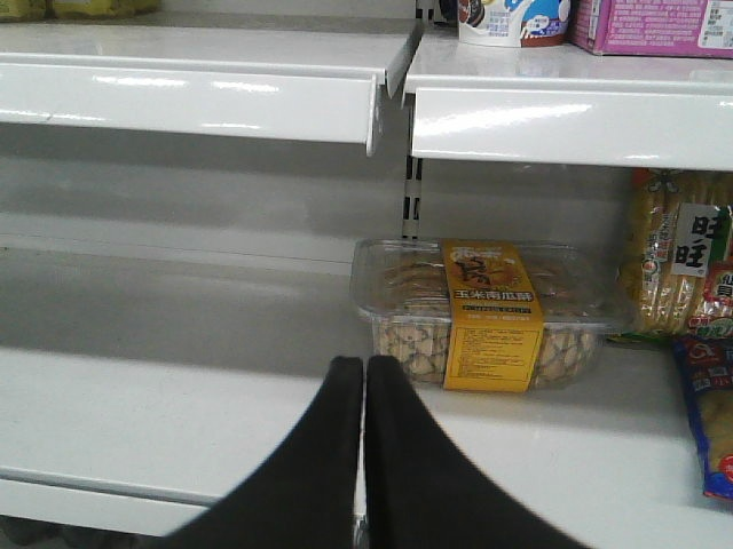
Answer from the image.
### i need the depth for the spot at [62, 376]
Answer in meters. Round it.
I'd say 0.53 meters.

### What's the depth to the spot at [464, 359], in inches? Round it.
That's 19 inches.

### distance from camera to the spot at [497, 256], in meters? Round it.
0.55 meters.

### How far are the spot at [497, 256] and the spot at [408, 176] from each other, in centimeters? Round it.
Just about 15 centimeters.

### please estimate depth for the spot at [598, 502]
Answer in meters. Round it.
It's roughly 0.40 meters from the lens.

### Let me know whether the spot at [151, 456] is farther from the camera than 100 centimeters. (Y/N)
N.

